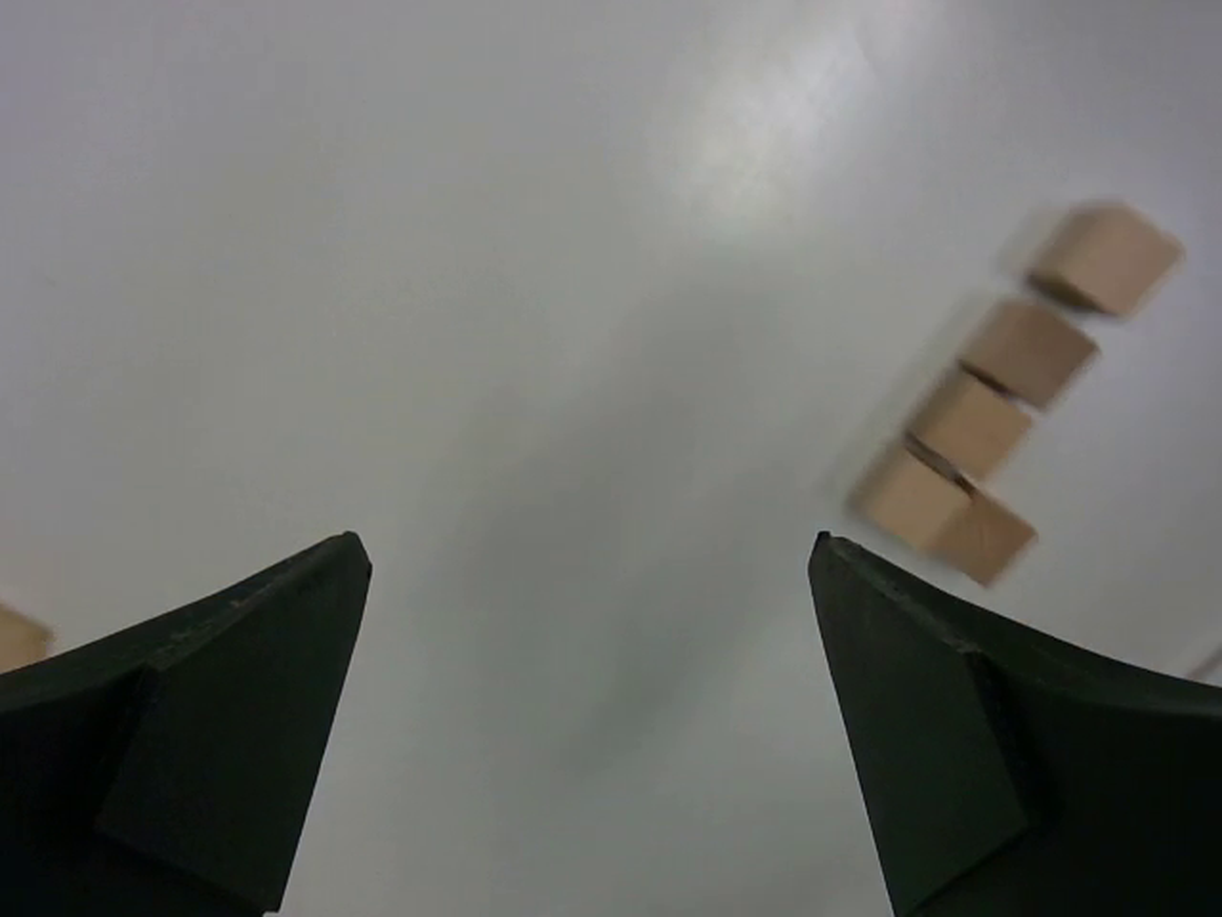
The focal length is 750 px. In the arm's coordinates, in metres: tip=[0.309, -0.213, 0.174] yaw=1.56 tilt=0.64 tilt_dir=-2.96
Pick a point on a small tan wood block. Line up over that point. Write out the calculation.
Small tan wood block: at (986, 535)
Going straight down, the gripper lands at: (656, 408)
Offset right in the picture ≈ 0.126 m
Offset up in the picture ≈ -0.042 m
Picture right, in the arm's axes = (cos(yaw), sin(yaw)) = (cos(1.56), sin(1.56)) = (0.011, 1.000)
Picture up, in the arm's axes = (-sin(yaw), cos(yaw)) = (-1.000, 0.011)
Move = offset right * picture right + offset up * picture up = 0.126 * (0.011, 1.000) + (-0.042) * (-1.000, 0.011) = (0.043, 0.126) m
New position = tip + move = (0.309, -0.213) + (0.043, 0.126) = (0.352, -0.087) m
Distance to move = sqrt(0.043^2 + 0.126^2) = 0.133 m
Already lined up (within 0.02 m)? 0.133 >= 0.02, so no
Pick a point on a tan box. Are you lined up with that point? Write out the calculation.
Tan box: at (1110, 256)
Going straight down, the gripper lands at: (656, 408)
Offset right in the picture ≈ 0.153 m
Offset up in the picture ≈ 0.060 m
Picture right, in the arm's axes = (cos(yaw), sin(yaw)) = (cos(1.56), sin(1.56)) = (0.011, 1.000)
Picture up, in the arm's axes = (-sin(yaw), cos(yaw)) = (-1.000, 0.011)
Move = offset right * picture right + offset up * picture up = 0.153 * (0.011, 1.000) + 0.060 * (-1.000, 0.011) = (-0.058, 0.154) m
New position = tip + move = (0.309, -0.213) + (-0.058, 0.154) = (0.251, -0.059) m
Distance to move = sqrt((-0.058)^2 + 0.154^2) = 0.165 m
Lined up (within 0.02 m)? 0.165 >= 0.02, so no
